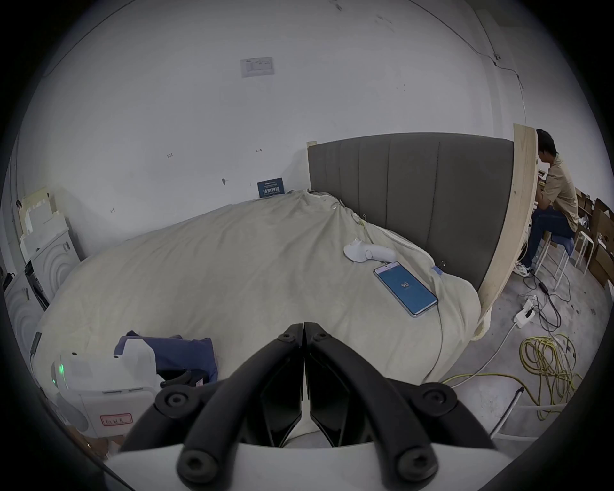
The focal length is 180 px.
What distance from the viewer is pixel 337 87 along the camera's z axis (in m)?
1.002

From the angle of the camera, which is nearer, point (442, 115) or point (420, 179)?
point (420, 179)

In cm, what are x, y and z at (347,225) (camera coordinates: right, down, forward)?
(13.1, -6.7, 58.4)

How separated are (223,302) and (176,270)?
272 millimetres

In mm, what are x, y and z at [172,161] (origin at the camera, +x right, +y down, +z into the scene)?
(-895, -563, 903)

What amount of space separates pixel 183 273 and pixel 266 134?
3.308 feet

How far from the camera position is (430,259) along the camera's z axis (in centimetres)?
34.3

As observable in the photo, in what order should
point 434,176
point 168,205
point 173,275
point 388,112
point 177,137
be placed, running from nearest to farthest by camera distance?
1. point 434,176
2. point 173,275
3. point 177,137
4. point 168,205
5. point 388,112

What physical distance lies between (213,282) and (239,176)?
35.90 inches

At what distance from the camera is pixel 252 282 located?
0.416 meters

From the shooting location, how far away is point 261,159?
111.0 cm

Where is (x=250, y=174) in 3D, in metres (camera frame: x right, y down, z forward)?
(-0.382, -0.483, 1.132)

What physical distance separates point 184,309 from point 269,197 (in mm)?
931

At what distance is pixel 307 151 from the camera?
1.178 meters

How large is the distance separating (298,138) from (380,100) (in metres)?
0.817

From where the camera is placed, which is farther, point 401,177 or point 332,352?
point 401,177

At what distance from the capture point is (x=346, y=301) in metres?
0.335

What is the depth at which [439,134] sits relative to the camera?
262 millimetres

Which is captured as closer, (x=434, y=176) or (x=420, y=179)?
(x=434, y=176)

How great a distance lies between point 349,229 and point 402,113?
1518mm

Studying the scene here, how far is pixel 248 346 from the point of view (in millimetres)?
273

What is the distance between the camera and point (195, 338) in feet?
0.928

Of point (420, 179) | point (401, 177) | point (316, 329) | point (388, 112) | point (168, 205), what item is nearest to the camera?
point (316, 329)
